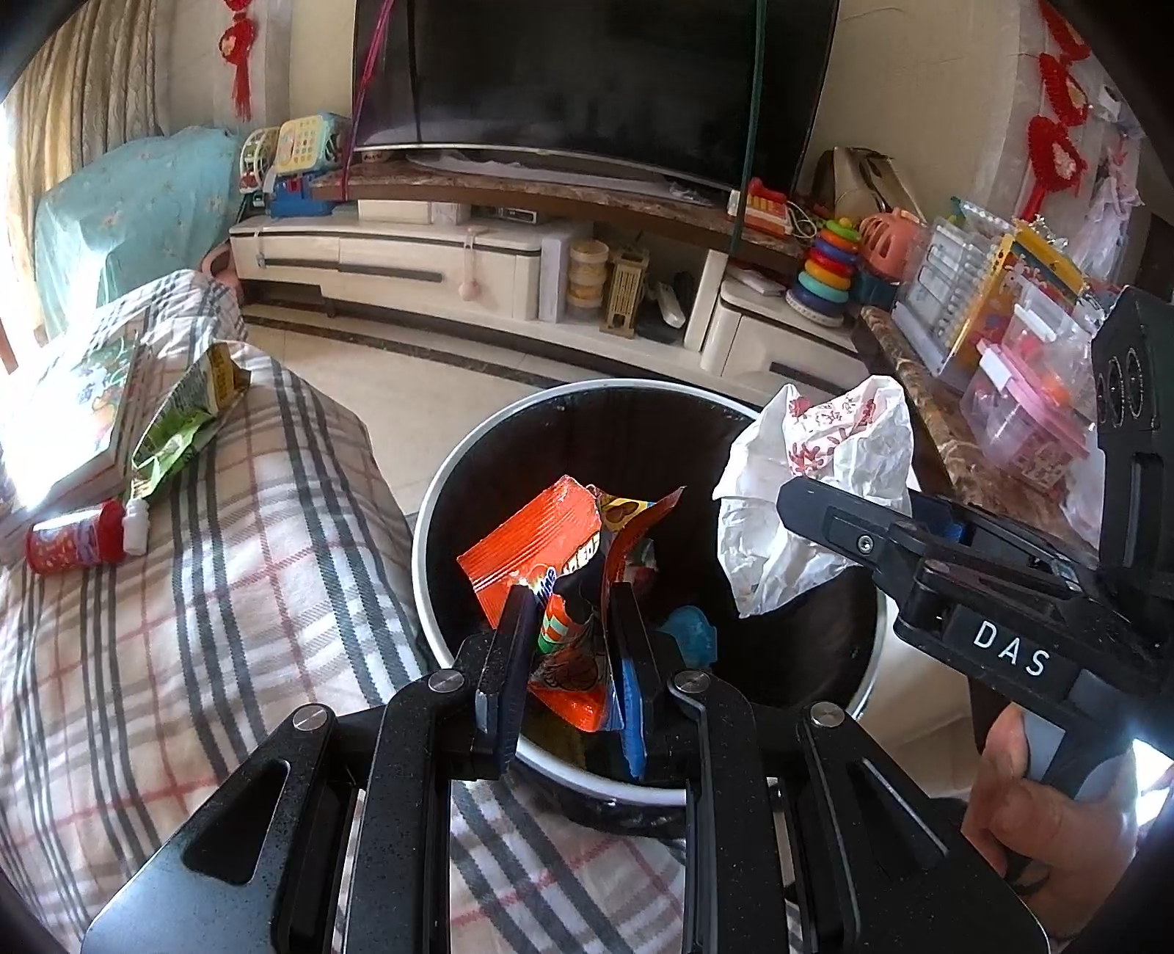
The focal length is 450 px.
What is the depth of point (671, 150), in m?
0.819
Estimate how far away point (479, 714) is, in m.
0.070
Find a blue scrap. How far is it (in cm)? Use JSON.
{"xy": [690, 632], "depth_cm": 24.9}
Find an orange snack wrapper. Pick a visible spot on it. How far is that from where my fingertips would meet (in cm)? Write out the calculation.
Where the fingertips would meet: pixel (564, 600), depth ≈ 13.1 cm
Orange snack wrapper: pixel (536, 544), depth ≈ 12.0 cm
Forward = object depth - fingertip depth = 12.0 - 13.1 = -1.1 cm
Right of the fingertips ≈ -0.7 cm
Down from the fingertips ≈ -1.8 cm
Distance = √(forward² + right² + down²) = √((-1.1)² + (-0.7)² + (-1.8)²) = 2.2 cm
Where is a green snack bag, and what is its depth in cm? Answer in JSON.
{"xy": [184, 419], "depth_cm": 19.2}
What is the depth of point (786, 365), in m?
0.897
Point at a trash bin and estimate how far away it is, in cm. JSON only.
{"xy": [441, 514], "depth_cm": 17.6}
